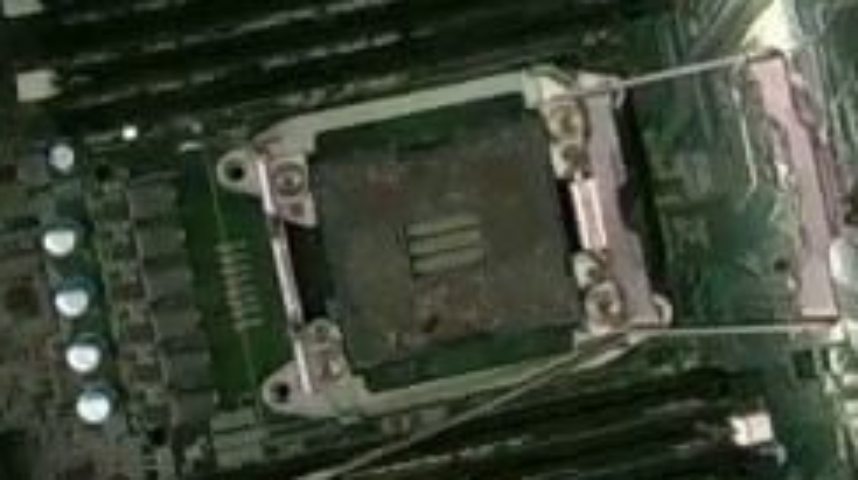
To grasp the cpu socket, the gripper must open about 86 millimeters.
The photo places the cpu socket at a depth of 344 millimeters.
Measured from the camera, the motherboard is 345 millimeters away.
